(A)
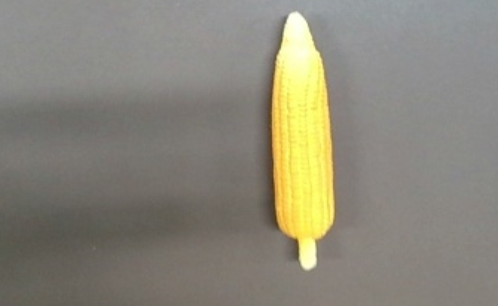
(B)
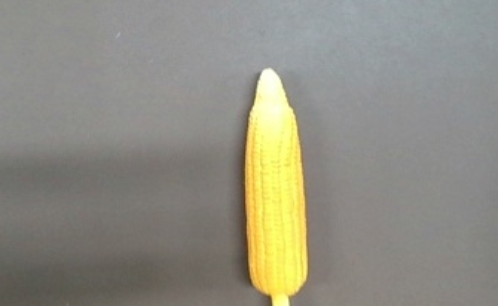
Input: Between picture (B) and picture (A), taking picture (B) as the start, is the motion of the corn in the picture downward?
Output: No.
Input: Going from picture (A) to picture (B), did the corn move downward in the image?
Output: Yes.
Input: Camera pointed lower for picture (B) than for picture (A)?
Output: No.
